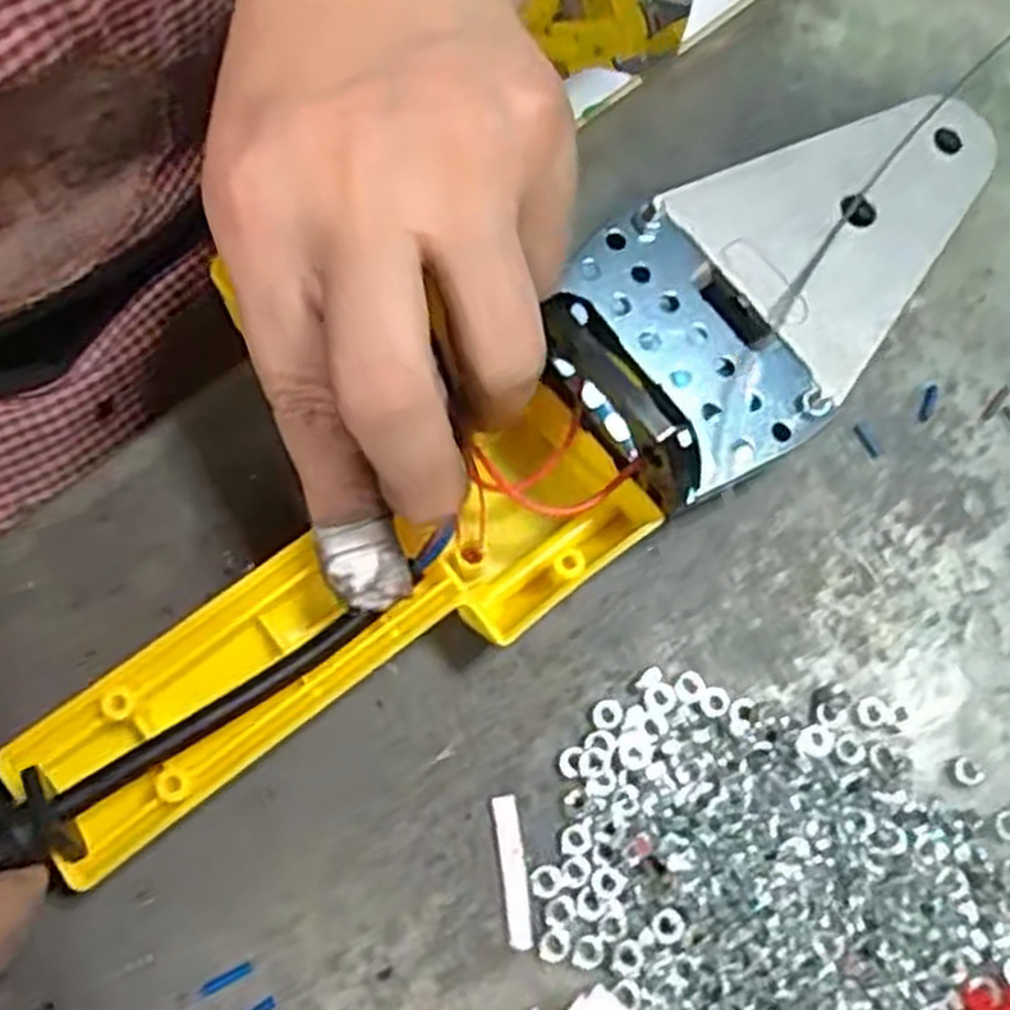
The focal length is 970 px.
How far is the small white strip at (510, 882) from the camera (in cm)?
21.6
